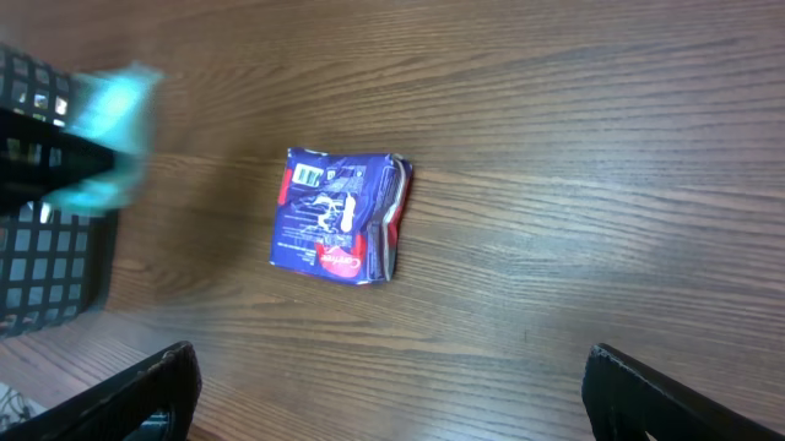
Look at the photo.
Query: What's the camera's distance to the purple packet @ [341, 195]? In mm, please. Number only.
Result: 377
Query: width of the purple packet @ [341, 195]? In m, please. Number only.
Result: 0.124
